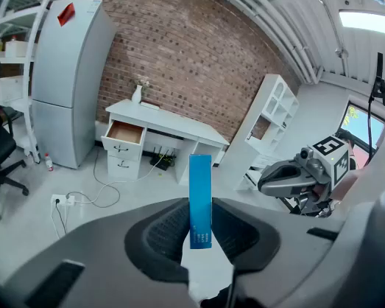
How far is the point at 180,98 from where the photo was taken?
1457 mm

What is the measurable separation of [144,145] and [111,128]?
0.781 m

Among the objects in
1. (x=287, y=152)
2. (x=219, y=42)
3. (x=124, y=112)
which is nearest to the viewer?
(x=124, y=112)

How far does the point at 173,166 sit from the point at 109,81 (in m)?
1.541

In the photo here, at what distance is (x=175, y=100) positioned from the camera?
4.764 ft

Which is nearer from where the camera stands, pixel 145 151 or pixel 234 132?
pixel 145 151

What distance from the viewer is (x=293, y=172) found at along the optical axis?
18.1 cm

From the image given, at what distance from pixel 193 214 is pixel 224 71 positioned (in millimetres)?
1857

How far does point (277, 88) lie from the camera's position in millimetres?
1384

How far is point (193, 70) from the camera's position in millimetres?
1265

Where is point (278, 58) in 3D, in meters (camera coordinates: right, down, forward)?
(1.672, -1.863, 1.350)

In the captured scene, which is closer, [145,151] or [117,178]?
[117,178]

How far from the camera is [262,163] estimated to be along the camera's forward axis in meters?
1.746

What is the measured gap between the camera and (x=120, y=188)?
113.1cm

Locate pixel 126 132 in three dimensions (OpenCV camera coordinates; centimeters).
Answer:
(-66.9, -20.9, 102.4)

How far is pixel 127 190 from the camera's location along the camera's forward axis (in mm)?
1149

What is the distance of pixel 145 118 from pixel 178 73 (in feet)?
2.683

